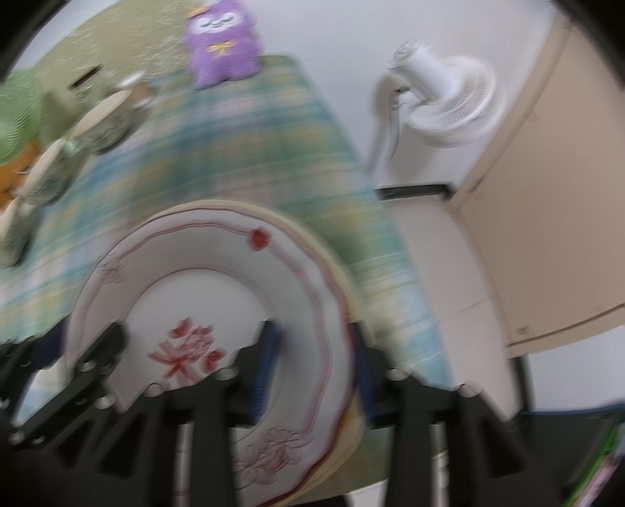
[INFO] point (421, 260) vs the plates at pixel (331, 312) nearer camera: the plates at pixel (331, 312)
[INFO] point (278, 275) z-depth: 119 mm
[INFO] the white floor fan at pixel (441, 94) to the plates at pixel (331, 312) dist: 566 mm
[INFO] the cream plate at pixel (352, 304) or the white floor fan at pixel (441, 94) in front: the cream plate
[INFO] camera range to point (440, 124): 406 mm
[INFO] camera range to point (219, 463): 41 mm
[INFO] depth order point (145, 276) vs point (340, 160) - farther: point (340, 160)
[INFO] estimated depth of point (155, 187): 218 mm
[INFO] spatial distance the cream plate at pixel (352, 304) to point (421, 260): 1034 mm
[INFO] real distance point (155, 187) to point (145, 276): 150 mm
